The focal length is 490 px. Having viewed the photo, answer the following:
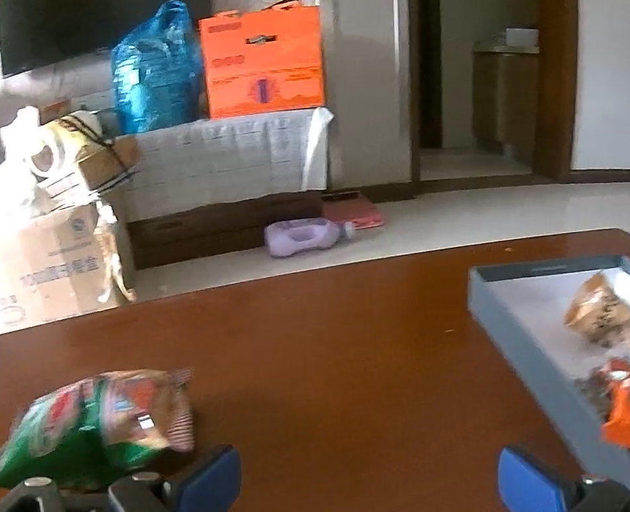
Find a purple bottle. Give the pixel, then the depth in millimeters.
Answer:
(303, 238), 1731 millimeters

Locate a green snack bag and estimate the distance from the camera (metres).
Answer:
(92, 426), 0.239 metres

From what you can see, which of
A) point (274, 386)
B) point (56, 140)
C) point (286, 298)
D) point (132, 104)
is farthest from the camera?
point (132, 104)

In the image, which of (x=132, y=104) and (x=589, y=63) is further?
(x=589, y=63)

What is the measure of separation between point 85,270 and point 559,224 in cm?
184.2

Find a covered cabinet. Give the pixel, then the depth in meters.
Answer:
(237, 158), 1.721 meters

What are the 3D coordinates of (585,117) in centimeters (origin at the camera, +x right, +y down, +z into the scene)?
(151.8, -85.6, 246.0)

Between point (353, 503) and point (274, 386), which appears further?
point (274, 386)

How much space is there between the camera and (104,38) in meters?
1.754

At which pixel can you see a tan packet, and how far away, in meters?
(597,307), 0.327 meters

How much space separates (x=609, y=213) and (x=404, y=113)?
1.107 m

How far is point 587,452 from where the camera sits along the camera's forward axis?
0.236 m

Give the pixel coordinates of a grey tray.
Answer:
(527, 324)

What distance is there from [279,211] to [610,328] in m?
1.566

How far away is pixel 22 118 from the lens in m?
1.240

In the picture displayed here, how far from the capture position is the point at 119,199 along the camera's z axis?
1.578 metres

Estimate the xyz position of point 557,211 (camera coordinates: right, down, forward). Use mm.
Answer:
(1114, -236, 2095)

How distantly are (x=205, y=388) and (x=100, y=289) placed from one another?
1172mm

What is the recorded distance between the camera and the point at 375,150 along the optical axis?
2.245m

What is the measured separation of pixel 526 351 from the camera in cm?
31.7

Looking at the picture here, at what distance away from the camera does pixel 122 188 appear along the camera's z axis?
161.8 cm

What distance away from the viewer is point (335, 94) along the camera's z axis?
2.109 meters

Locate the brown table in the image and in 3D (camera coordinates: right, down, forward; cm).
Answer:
(356,357), at (3.2, 7.8, 37.7)
